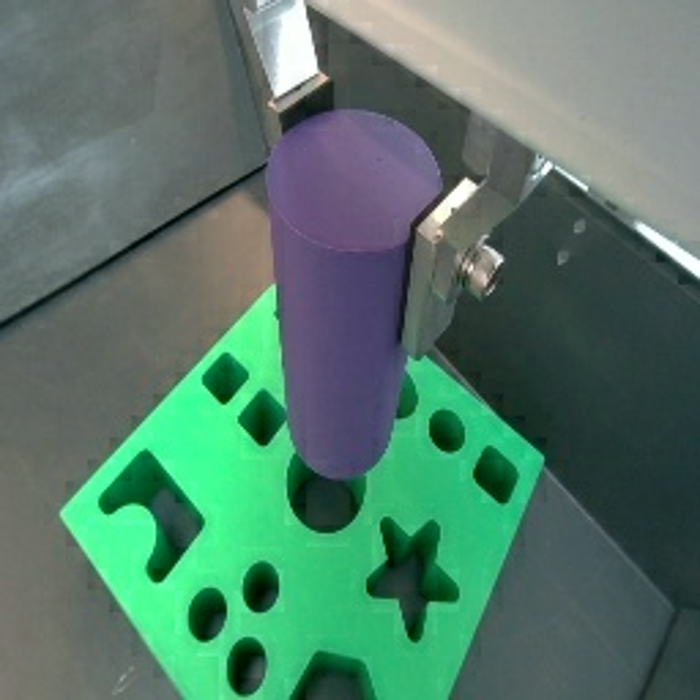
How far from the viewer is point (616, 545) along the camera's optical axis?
0.326 meters

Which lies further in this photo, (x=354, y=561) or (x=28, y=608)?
(x=28, y=608)

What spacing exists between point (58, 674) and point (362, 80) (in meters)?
0.401

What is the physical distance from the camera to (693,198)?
0.059 m

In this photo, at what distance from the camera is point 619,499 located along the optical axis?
317 millimetres

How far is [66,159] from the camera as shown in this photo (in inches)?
15.74

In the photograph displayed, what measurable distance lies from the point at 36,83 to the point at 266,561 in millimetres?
389

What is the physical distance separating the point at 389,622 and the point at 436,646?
0.028 m

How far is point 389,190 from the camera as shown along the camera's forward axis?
11.7 centimetres

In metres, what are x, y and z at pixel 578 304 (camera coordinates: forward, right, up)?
(0.303, 0.169, 0.024)

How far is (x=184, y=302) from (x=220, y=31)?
0.794 ft

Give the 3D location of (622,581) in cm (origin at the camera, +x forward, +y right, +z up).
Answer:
(31.4, 20.8, -12.9)

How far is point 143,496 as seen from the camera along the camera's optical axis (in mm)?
306

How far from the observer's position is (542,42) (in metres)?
0.065

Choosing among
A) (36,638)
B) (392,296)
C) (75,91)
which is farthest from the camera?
(75,91)

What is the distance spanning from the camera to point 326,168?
4.75 inches

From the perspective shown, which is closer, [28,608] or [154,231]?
[28,608]

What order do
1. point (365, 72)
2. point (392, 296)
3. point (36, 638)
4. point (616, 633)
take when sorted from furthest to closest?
point (365, 72) → point (616, 633) → point (36, 638) → point (392, 296)

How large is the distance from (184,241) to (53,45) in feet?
0.573

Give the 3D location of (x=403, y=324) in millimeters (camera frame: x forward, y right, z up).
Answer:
(132, 19, 6)

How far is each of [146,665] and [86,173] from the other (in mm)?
334

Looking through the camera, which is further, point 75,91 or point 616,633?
point 75,91

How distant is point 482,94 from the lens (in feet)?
0.247
